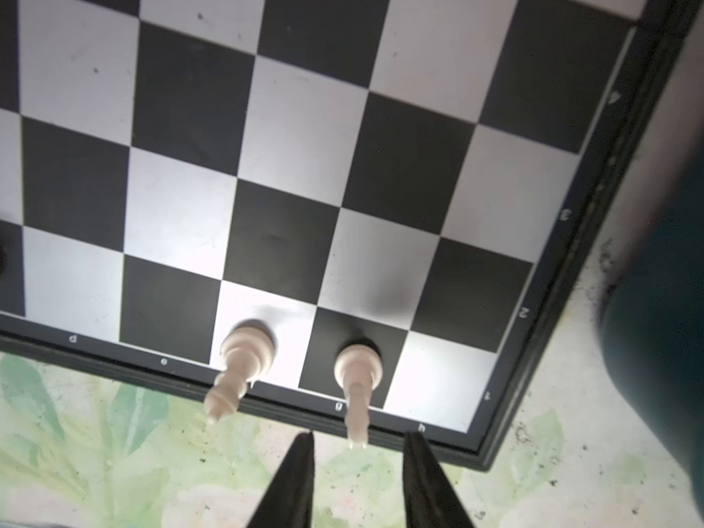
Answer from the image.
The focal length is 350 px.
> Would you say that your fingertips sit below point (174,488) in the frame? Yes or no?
No.
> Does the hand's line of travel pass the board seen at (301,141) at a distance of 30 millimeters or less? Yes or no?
No.
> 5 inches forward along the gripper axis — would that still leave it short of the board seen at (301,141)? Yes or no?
No.
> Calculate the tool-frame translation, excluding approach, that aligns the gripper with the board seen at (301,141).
Left 17 millimeters, up 67 millimeters.
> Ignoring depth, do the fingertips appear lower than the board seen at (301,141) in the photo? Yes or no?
Yes.
